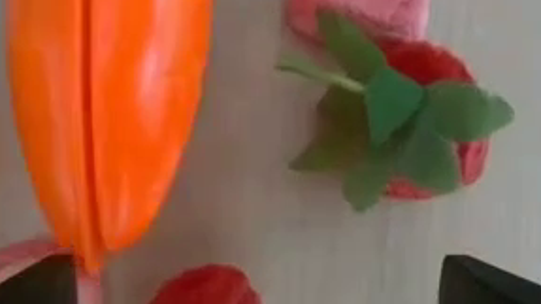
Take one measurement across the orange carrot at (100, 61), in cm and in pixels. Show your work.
Actual span ≈ 3.4 cm
Edge pixels: (8, 61), (208, 61)
Span in pixels = 208 - 8 = 200 px
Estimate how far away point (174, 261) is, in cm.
13.1
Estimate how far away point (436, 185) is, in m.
0.11
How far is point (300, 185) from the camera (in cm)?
13.6
